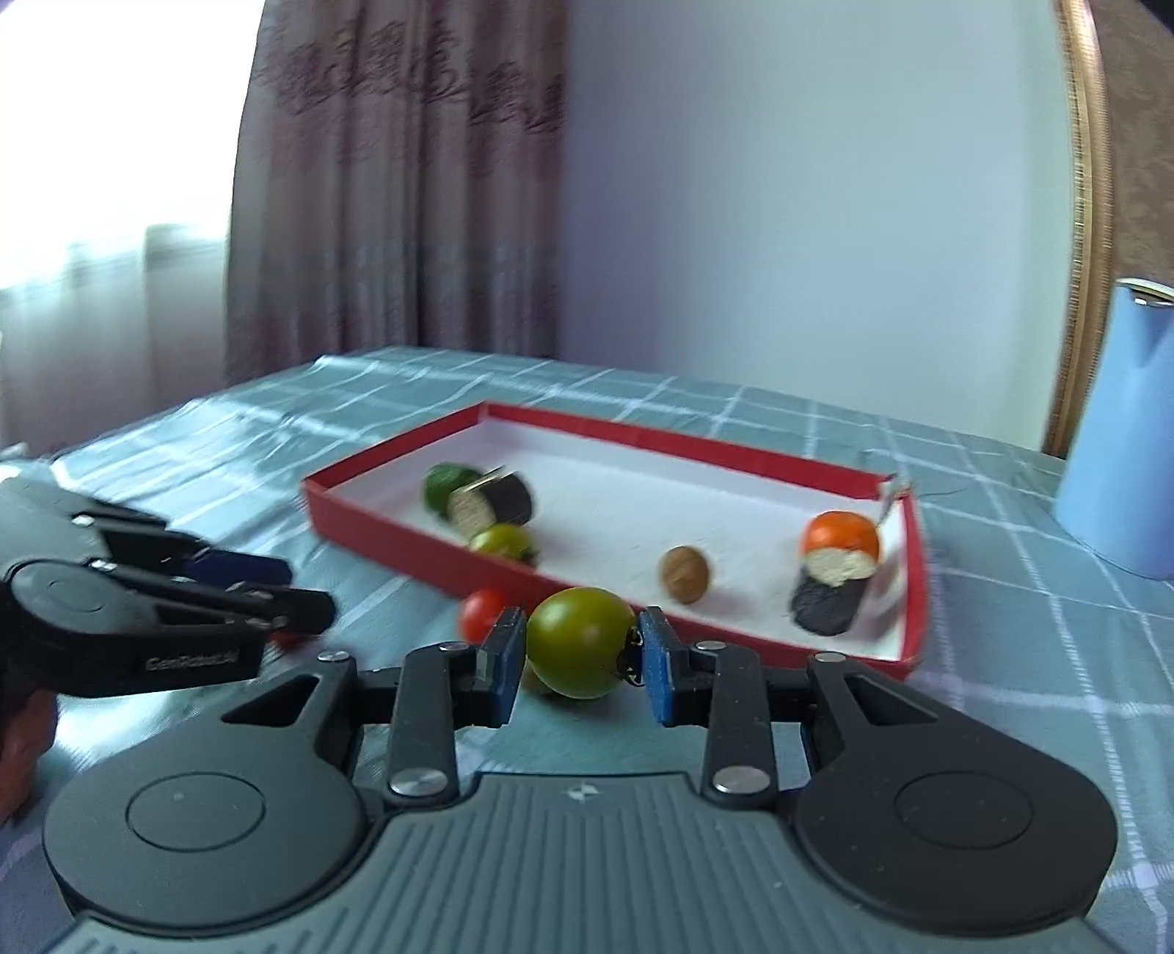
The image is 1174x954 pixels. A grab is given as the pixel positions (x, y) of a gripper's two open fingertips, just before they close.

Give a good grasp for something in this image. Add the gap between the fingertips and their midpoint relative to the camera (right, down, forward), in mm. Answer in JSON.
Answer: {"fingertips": [[769, 590], [878, 625]], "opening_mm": 57, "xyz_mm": [115, 56, 237]}

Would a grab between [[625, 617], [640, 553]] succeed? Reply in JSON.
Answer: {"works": false, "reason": "misses"}

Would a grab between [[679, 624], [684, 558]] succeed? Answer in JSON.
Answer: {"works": true}

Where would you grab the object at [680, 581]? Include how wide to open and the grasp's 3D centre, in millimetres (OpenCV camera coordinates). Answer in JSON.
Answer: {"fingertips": [[652, 571], [710, 607]], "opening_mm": 38, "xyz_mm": [47, 48, 255]}

